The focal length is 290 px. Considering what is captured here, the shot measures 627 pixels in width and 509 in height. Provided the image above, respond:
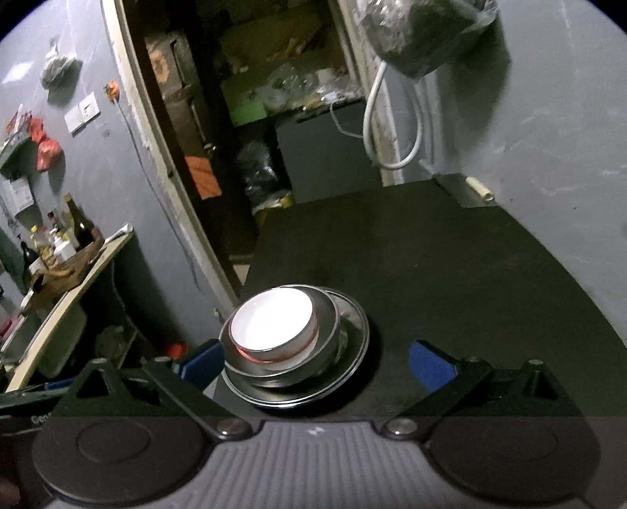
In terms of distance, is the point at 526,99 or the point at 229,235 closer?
the point at 526,99

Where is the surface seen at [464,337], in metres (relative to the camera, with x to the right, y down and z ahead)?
(0.162, 0.075, 0.284)

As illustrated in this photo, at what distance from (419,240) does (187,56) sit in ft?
5.432

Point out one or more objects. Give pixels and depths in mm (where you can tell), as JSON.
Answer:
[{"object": "steel bowl", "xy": [327, 333], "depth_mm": 267}, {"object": "pale handle", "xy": [478, 188], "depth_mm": 519}, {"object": "red band", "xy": [283, 358]}, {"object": "wide steel plate", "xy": [353, 349], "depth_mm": 276}, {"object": "black table", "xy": [451, 266], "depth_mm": 383}]

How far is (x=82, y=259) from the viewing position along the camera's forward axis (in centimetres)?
75.8

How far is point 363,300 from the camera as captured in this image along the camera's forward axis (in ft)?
1.234

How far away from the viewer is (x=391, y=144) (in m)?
0.840

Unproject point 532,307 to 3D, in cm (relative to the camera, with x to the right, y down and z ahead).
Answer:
(26.4, 4.7, 28.2)

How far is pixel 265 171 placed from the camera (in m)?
1.818

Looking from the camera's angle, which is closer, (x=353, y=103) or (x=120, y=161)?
(x=120, y=161)

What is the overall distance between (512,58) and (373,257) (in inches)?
15.74

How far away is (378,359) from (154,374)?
0.848 ft

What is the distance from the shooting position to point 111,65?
596 millimetres

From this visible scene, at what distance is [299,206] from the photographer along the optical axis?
677mm

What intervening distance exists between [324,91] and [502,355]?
1420 millimetres

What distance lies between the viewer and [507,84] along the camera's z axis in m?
0.312

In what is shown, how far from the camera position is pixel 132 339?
1.048m
